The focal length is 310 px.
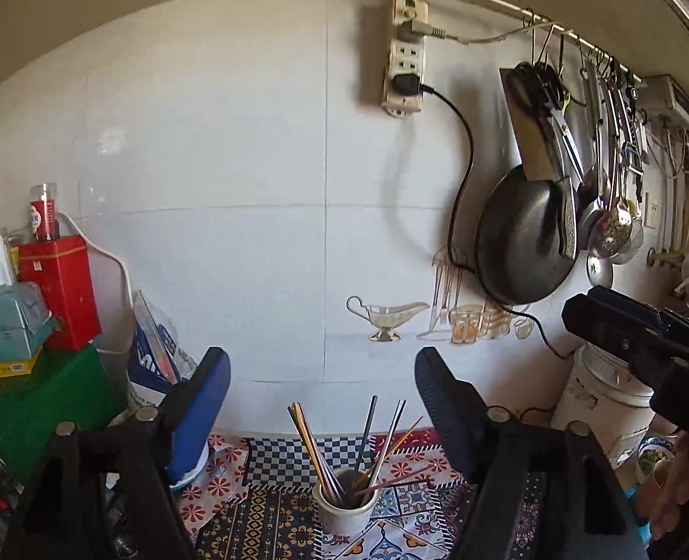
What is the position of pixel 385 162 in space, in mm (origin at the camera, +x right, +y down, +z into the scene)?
(61, -168, 420)

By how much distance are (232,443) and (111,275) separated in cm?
39.3

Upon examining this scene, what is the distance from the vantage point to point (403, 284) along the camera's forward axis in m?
0.47

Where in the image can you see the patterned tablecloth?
(262, 542)

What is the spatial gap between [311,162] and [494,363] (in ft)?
1.60

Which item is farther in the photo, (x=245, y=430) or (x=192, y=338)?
(x=245, y=430)

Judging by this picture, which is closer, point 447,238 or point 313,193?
point 313,193

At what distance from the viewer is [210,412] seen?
0.10m

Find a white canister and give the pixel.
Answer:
(599, 400)

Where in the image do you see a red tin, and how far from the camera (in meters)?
(64, 290), 0.343 meters

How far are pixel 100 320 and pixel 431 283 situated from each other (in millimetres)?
599

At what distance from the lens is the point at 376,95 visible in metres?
0.39

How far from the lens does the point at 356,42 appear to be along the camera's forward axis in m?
0.36

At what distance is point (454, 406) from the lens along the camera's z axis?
0.09 metres

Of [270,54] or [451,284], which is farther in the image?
[451,284]

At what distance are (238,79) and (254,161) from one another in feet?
0.44

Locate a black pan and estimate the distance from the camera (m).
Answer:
(524, 244), 0.396 m

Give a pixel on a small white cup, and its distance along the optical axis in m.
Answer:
(345,515), 0.331 m

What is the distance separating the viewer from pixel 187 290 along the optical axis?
1.464 ft

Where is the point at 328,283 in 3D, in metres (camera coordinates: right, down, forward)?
(-0.024, 0.004, 0.464)

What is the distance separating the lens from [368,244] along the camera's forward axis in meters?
0.45

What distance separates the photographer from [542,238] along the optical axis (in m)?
0.39

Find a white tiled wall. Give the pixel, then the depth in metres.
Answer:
(272, 174), 0.411 metres
